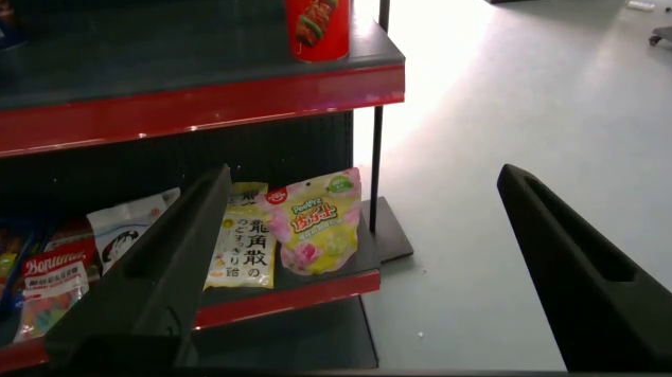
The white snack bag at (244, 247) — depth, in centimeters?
It's 68 cm away.
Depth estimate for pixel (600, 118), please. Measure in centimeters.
Estimated at 196 cm.
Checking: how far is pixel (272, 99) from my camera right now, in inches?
Roughly 14 in from the viewpoint.
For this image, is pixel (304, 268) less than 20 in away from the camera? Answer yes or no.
no
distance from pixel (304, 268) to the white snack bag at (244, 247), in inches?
About 5 in apart.
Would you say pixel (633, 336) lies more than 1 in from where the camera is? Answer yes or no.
yes
